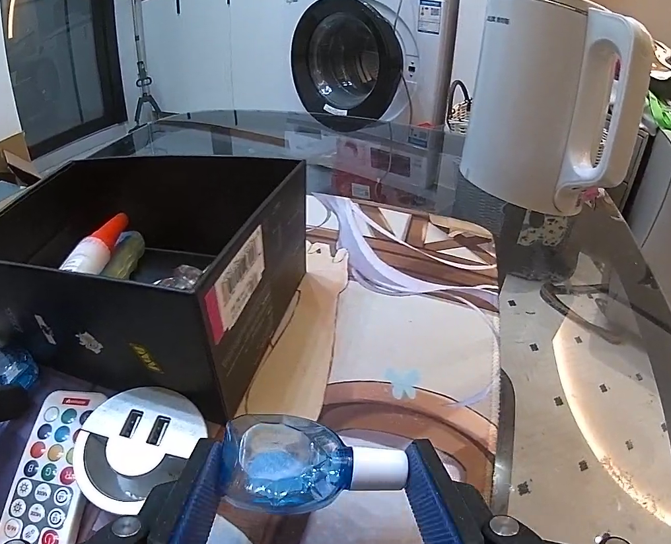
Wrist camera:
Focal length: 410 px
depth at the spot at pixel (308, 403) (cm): 17.5
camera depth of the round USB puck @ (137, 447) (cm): 13.1
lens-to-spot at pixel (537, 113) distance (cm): 32.2
